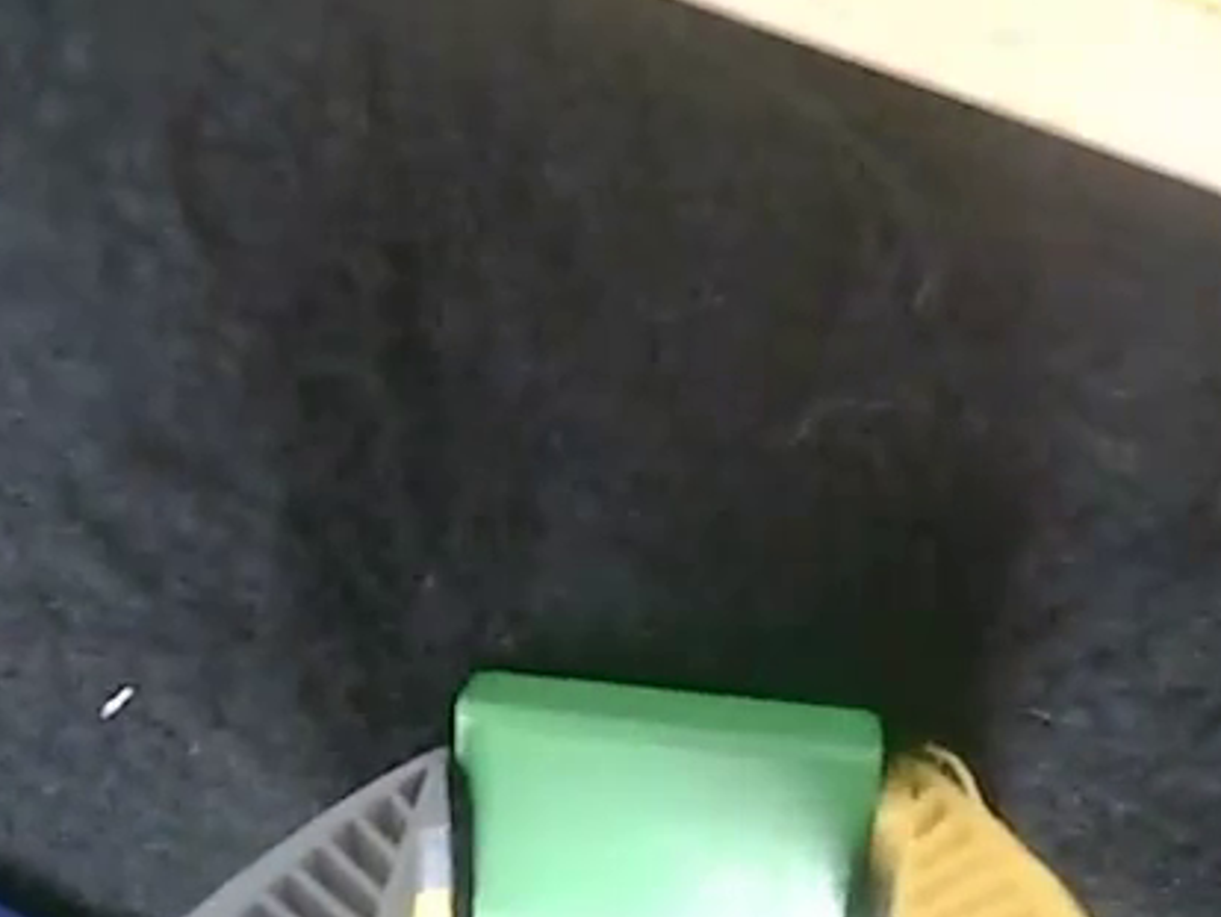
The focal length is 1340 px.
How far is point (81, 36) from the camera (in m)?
0.11
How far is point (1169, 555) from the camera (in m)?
0.11
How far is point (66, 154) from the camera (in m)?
0.11
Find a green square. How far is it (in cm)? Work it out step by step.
Location: (665, 903)
Edge pixels: (470, 860), (850, 907)
Size in pixels = sqrt((850 - 470)^2 + (907 - 860)^2) = 383 px
Actual size: about 3.6 cm
Depth = focal length * actual size / size in pixels = 1340 * 3.6 / 383 = 12.6 cm
